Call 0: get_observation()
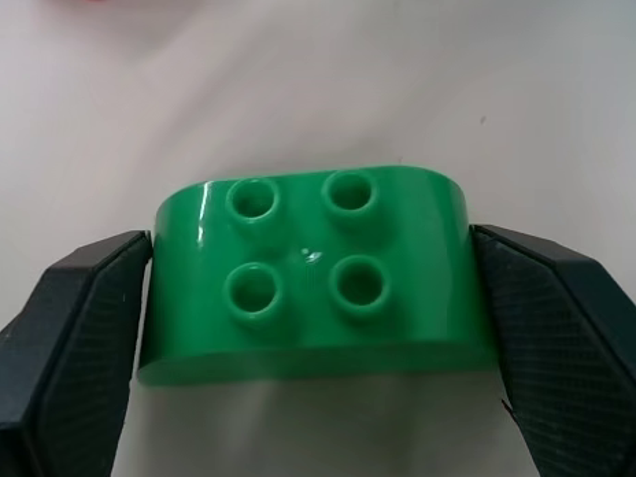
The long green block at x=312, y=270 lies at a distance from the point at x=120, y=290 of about three centimetres.
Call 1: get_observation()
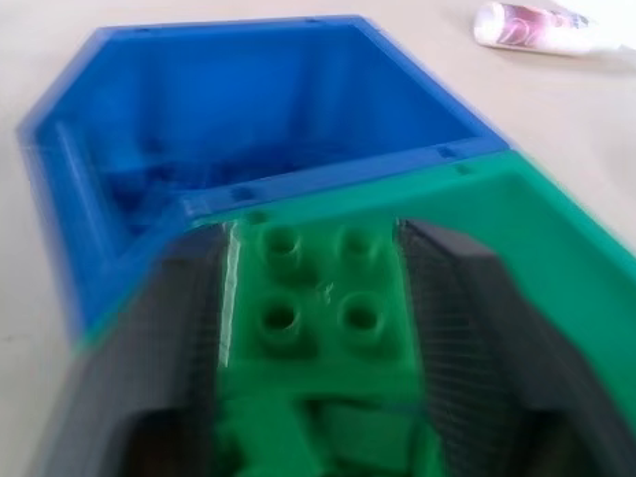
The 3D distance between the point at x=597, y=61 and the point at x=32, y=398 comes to fifty-eight centimetres.
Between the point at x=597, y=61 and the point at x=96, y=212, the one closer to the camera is the point at x=96, y=212.
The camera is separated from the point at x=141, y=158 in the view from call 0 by thirteen centimetres.
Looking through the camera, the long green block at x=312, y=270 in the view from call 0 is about nine centimetres away.
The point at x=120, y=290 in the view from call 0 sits eight centimetres from the camera.
